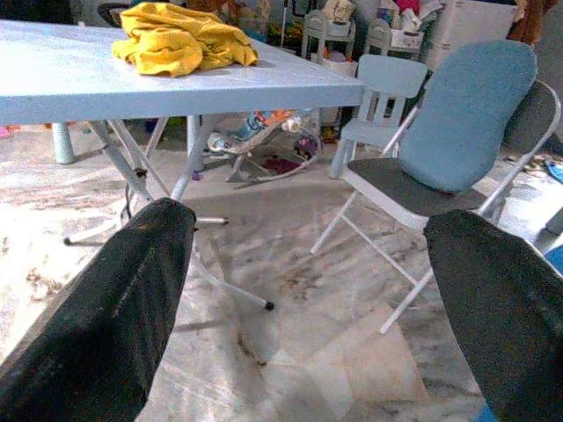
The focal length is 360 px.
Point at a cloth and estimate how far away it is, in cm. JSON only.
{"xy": [174, 40], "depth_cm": 60.8}
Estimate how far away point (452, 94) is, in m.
1.037
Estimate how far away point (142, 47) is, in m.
0.614
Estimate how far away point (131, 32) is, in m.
0.628
